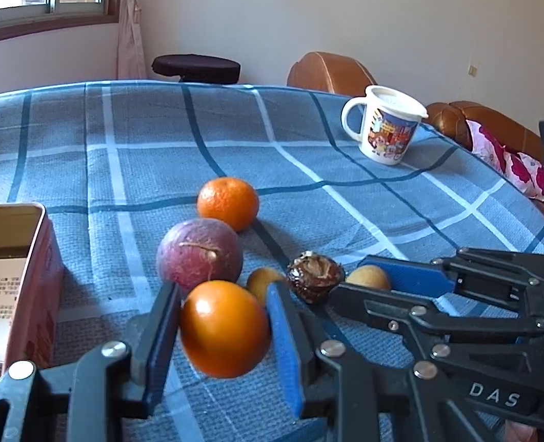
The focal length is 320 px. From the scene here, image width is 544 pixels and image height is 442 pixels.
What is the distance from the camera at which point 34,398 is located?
0.05 metres

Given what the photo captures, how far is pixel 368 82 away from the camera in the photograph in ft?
4.31

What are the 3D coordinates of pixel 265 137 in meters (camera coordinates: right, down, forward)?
(-0.007, -0.112, 0.411)

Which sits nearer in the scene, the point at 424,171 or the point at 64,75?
the point at 424,171

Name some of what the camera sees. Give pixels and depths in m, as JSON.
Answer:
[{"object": "open tin box", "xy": [28, 272], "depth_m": 0.113}]

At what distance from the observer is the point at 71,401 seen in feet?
0.17

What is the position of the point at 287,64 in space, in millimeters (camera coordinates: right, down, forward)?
(159, -1223, 2252)

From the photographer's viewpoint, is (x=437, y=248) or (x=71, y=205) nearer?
(x=71, y=205)

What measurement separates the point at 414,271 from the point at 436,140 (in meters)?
0.41

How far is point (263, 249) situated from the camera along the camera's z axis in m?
0.24

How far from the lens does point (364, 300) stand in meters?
0.14

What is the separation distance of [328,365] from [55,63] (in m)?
1.86

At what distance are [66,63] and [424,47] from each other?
8.708ft

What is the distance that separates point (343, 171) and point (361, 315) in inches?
10.90

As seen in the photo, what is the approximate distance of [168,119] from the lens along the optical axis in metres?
0.35

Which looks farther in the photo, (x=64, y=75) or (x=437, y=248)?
(x=64, y=75)

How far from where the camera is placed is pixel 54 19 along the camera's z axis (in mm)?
1080

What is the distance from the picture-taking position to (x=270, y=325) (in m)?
0.11
